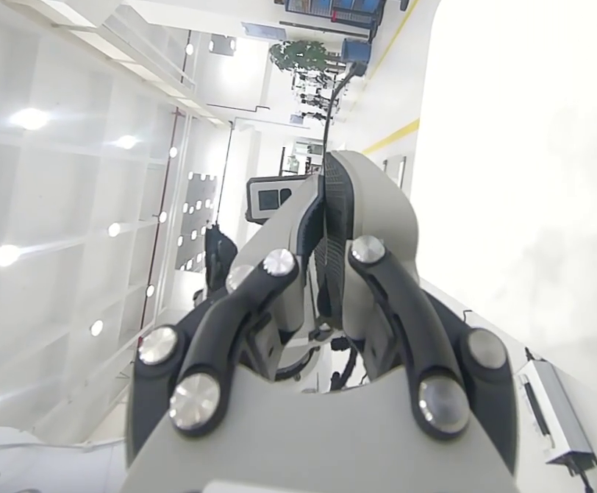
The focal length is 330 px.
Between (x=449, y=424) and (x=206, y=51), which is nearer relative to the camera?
(x=449, y=424)

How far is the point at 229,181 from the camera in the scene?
7.77 meters

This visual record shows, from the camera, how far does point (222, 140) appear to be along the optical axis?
7.61m

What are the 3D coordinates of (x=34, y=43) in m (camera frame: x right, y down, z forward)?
(-3.843, -2.972, 4.536)

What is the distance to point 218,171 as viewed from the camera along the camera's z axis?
7756 millimetres

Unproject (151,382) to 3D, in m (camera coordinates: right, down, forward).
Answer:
(-0.029, 0.025, 0.076)

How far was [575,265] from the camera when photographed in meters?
0.27

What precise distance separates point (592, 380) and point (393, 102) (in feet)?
11.67

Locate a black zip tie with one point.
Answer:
(327, 129)

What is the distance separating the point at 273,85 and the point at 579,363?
7.58m

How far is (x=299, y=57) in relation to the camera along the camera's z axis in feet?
16.47

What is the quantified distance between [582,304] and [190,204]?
817.8 cm

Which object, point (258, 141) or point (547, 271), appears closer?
point (547, 271)

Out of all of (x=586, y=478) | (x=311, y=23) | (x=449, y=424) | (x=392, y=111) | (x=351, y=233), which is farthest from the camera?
(x=311, y=23)

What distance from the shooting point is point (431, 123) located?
59.5 cm

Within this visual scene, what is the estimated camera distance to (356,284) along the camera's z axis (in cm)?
8.9

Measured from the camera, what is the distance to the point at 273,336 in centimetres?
9.2

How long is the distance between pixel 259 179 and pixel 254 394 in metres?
0.21
